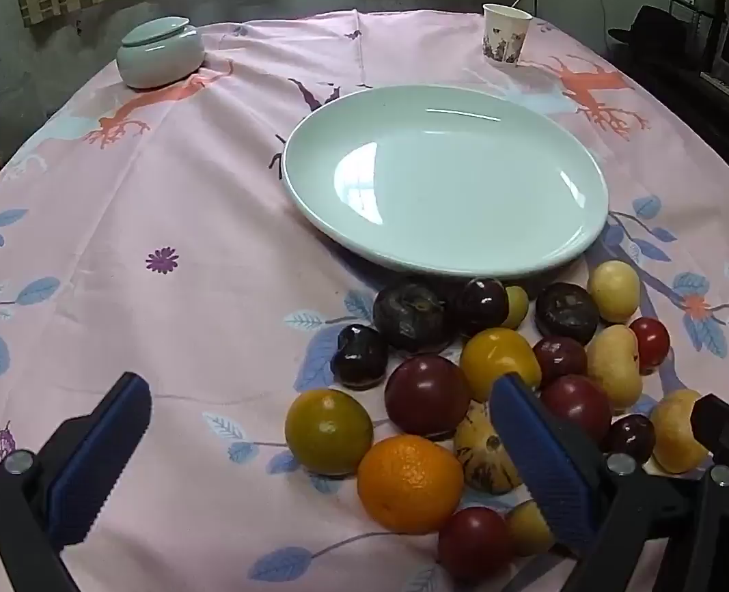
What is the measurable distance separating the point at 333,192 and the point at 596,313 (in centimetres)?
20.5

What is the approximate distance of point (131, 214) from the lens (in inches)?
11.99

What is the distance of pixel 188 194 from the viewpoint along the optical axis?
0.32 metres

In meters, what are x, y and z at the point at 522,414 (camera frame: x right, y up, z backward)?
(0.039, -0.029, -0.094)

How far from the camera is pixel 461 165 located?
0.34m

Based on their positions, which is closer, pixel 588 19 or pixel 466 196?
pixel 466 196

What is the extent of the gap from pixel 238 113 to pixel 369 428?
36.2 cm

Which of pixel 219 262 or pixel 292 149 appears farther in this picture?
pixel 292 149

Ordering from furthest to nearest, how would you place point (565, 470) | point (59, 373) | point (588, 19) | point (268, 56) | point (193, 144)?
1. point (588, 19)
2. point (268, 56)
3. point (193, 144)
4. point (59, 373)
5. point (565, 470)

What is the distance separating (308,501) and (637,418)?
0.532 feet

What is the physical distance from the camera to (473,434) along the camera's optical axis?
0.17 meters

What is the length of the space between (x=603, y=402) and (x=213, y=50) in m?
0.70

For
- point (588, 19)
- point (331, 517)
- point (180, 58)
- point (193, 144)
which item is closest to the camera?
point (331, 517)

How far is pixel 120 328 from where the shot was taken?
0.765 feet

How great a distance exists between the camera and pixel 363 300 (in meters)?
0.25

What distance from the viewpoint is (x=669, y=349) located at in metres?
0.22

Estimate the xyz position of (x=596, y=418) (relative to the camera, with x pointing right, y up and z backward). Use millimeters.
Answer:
(108, -59, -168)

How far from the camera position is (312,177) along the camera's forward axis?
310 millimetres

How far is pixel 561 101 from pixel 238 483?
1.654ft

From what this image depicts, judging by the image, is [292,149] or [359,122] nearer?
[292,149]

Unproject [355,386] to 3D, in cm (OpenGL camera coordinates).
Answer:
(-0.4, -4.6, -21.1)

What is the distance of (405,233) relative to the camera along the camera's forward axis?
0.926 ft

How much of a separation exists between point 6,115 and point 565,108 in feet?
4.03
